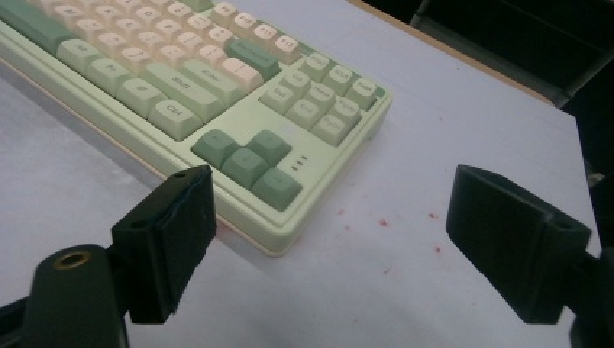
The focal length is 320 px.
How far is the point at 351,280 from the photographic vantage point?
0.162m

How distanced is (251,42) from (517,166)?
254mm

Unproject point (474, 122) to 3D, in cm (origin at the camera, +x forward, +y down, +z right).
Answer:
(31.2, -5.1, 16.7)

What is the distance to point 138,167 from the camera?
17.0 centimetres

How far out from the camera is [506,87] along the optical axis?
392mm

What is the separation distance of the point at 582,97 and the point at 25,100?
181.3 centimetres

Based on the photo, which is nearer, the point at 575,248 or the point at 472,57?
the point at 575,248

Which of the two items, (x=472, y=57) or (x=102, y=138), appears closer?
(x=102, y=138)

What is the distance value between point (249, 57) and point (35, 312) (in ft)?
0.618

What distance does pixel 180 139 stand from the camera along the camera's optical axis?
6.42 inches

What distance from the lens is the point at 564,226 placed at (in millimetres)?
65

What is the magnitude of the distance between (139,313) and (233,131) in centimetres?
12.0

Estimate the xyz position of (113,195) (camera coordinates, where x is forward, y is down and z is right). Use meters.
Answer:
(0.156, 0.010, -0.096)

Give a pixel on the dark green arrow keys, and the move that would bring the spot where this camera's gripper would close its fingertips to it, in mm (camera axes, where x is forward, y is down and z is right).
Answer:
[249, 164], offset (41, -11, -36)

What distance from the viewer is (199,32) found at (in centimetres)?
21.7

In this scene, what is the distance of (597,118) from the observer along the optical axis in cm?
135.2

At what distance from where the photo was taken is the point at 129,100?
0.546ft

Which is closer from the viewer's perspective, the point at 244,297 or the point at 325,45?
the point at 244,297
